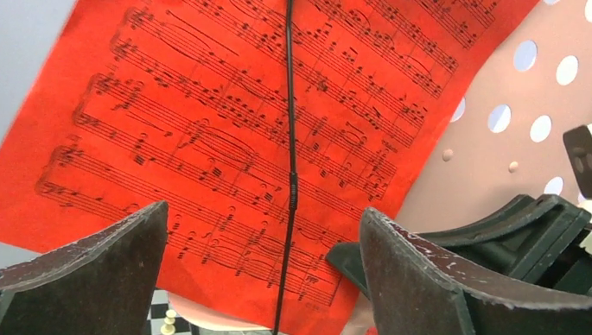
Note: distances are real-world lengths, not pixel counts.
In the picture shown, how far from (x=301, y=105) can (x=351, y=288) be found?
12.0 centimetres

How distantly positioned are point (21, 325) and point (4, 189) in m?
0.130

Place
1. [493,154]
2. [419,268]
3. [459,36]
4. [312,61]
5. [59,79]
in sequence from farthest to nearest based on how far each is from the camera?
[493,154]
[459,36]
[312,61]
[59,79]
[419,268]

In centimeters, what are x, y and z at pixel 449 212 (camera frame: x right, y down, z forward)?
(11.4, 3.4, 28.2)

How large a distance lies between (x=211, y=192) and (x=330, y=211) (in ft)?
0.241

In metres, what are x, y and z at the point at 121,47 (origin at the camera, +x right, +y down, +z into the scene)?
(-0.082, -0.056, 0.170)

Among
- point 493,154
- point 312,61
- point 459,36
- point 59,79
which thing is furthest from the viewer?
point 493,154

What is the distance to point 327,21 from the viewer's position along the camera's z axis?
0.199 m

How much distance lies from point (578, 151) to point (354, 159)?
12.4 cm

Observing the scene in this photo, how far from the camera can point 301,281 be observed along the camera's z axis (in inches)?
8.87

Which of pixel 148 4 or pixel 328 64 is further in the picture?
pixel 328 64

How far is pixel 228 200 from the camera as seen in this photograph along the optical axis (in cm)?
20.4

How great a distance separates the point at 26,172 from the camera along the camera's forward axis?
0.535 ft

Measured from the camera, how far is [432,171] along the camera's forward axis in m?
0.261

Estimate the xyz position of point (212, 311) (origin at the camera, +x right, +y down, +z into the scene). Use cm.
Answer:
(-4.9, 8.3, 21.3)

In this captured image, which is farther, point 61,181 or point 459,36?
point 459,36

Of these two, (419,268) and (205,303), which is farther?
(205,303)

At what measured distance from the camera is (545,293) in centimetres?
6.7

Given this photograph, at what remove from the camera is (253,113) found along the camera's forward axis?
0.654 feet

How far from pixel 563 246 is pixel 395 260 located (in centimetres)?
11.9

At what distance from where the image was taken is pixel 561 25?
9.95 inches

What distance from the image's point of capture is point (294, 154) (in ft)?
0.690

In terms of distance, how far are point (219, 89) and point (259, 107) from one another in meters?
0.024
